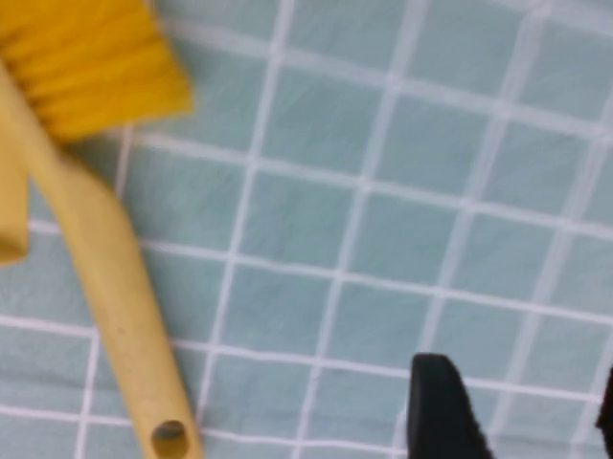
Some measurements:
Input: What is the distance between the camera and pixel (347, 48)? Tell me briefly.
Output: The distance from the camera to pixel (347, 48) is 22.1 centimetres.
Input: What is the distance between the camera and pixel (514, 157)? Tell me briefly.
Output: The distance from the camera to pixel (514, 157) is 24.6 centimetres.
Input: What is the distance between the camera and pixel (397, 59)? Tell me briefly.
Output: The distance from the camera to pixel (397, 59) is 22.6 centimetres.
